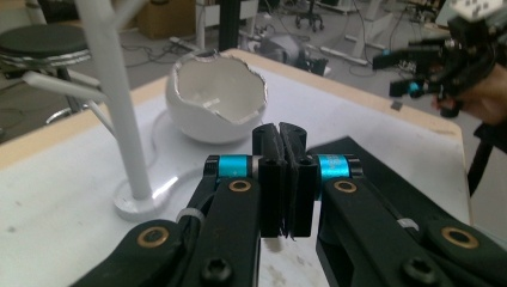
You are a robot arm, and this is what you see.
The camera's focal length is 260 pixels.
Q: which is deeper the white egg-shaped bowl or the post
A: The white egg-shaped bowl
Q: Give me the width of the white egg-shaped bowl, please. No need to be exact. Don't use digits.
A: Twelve centimetres
